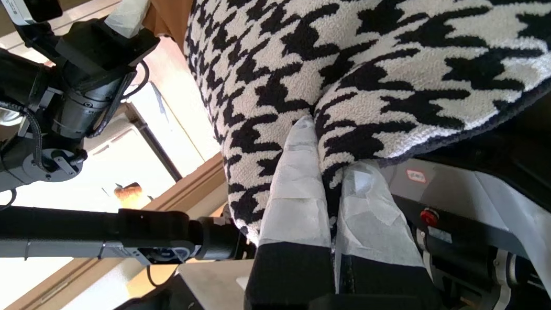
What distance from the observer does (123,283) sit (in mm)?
1380

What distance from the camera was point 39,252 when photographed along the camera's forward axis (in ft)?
1.555

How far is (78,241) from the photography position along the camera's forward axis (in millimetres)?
485

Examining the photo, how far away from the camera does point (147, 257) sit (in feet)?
1.728

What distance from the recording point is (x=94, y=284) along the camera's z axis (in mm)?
1346

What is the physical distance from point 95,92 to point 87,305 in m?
1.309

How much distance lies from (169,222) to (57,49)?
30.7 cm

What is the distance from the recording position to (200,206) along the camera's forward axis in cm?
148.6

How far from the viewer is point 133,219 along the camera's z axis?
1.745ft

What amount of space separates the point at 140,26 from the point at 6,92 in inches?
6.46

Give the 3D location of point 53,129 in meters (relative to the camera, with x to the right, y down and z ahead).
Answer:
(-0.259, -0.030, 0.404)

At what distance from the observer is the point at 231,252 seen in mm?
556

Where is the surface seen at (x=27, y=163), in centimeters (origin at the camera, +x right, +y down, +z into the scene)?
(-29.3, 1.0, 41.1)

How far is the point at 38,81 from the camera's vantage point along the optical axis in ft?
1.204

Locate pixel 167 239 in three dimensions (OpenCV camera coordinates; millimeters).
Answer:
(-165, 131, 529)

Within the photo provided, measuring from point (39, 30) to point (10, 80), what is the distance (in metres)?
0.061
